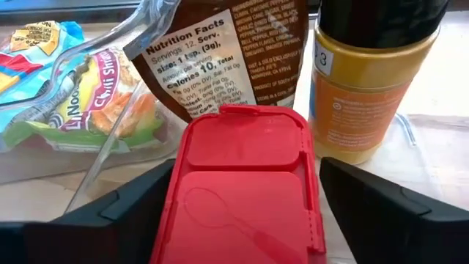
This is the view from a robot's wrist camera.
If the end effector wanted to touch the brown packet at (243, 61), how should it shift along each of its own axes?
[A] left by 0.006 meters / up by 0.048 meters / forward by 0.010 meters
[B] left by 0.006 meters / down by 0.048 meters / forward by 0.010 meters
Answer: A
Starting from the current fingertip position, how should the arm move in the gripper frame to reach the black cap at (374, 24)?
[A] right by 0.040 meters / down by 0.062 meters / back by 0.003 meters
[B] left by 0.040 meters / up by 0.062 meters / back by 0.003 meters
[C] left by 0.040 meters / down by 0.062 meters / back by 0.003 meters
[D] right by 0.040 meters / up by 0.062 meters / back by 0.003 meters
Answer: D
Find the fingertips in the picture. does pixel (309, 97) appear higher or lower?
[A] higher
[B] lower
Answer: A
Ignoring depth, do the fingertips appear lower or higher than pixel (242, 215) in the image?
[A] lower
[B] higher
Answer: B
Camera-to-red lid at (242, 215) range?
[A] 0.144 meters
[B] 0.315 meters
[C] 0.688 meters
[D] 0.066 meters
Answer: D
